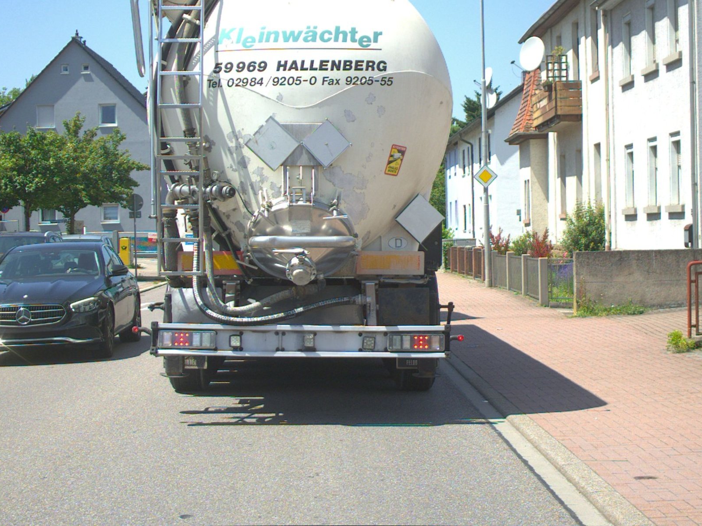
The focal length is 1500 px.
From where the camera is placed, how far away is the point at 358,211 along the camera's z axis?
11.6 metres

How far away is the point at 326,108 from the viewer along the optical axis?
11.5 metres

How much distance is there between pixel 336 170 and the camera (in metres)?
11.4

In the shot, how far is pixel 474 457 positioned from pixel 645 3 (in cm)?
2508

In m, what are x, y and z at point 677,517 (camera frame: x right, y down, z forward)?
(1.71, 1.32, 7.92)

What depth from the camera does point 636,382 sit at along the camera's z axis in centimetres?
1448

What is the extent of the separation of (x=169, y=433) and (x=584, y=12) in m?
31.9

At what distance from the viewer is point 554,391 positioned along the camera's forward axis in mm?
14155

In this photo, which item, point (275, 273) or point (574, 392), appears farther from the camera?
point (574, 392)

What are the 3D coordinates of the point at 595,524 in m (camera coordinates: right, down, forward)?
(1.29, 1.37, 7.96)

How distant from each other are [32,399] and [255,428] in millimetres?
3278

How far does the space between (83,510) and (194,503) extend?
638mm

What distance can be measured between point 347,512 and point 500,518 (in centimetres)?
84

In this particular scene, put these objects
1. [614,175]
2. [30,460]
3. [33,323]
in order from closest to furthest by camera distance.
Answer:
[30,460] < [33,323] < [614,175]

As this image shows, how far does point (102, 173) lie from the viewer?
1978 inches

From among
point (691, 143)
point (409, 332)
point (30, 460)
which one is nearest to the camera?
point (30, 460)

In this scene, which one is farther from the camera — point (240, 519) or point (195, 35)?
point (195, 35)

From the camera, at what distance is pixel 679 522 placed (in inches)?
306

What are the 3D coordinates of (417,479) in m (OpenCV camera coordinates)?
(0.41, 1.35, 9.42)

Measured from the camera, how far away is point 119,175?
169 ft

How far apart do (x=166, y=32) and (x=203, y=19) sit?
57cm

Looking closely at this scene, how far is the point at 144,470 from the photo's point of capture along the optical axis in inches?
382

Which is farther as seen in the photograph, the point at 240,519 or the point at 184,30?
the point at 184,30
